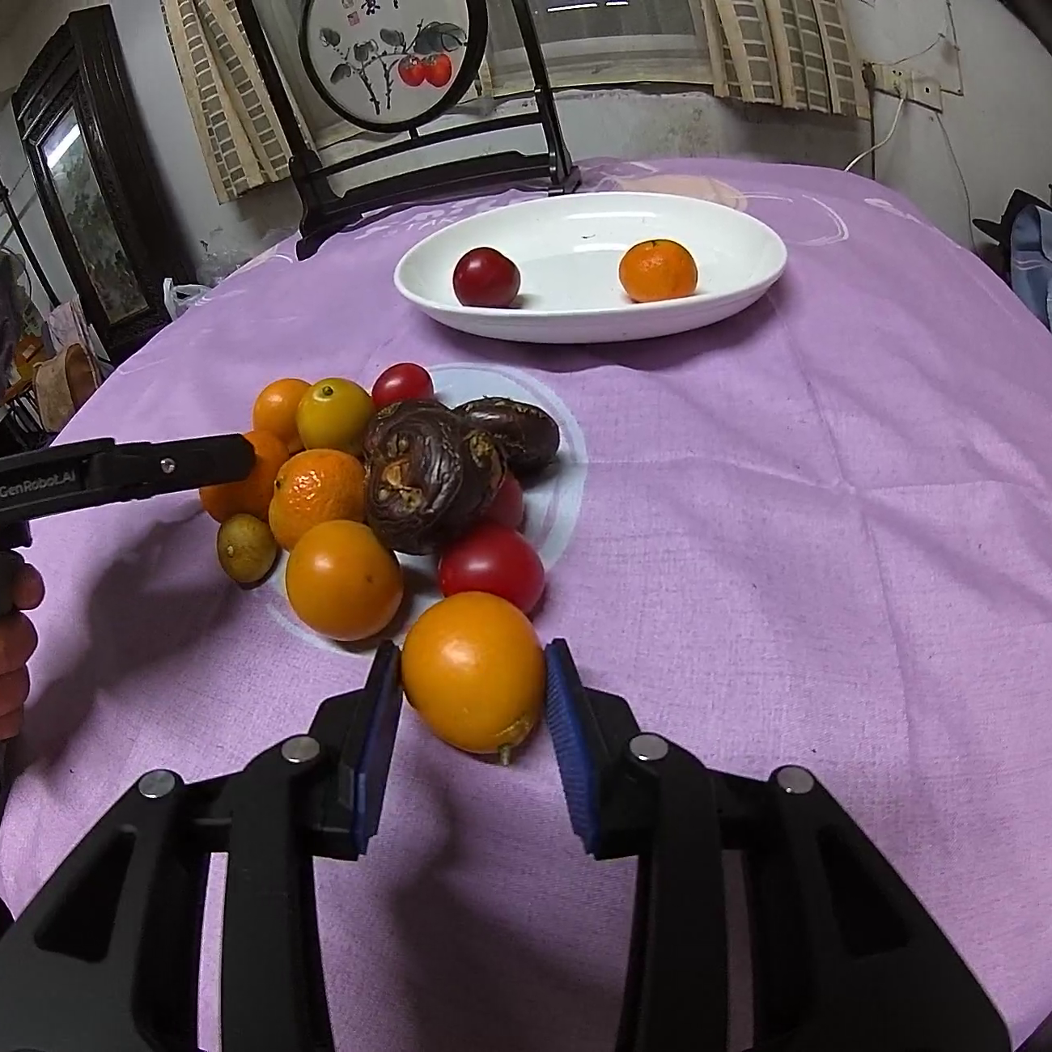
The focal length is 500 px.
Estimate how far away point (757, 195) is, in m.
0.353
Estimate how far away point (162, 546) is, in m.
0.225
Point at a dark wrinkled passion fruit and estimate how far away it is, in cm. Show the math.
Location: (525, 432)
Endpoints: (487, 398), (550, 463)
Size in the image = √((550 − 487)² + (463 − 398)²) = 91 px
True size ≈ 3.3 cm
Distance = focal length × true size ÷ size in the image = 500 × 3.3 ÷ 91 = 18.1 cm
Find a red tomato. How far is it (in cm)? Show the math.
Location: (494, 560)
Endpoints: (443, 553), (544, 575)
Size in the image = √((544 − 443)² + (575 − 553)²) = 103 px
True size ≈ 3.0 cm
Distance = focal length × true size ÷ size in the image = 500 × 3.0 ÷ 103 = 14.6 cm
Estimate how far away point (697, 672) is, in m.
0.122
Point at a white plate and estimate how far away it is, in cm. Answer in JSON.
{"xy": [566, 246], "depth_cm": 34.4}
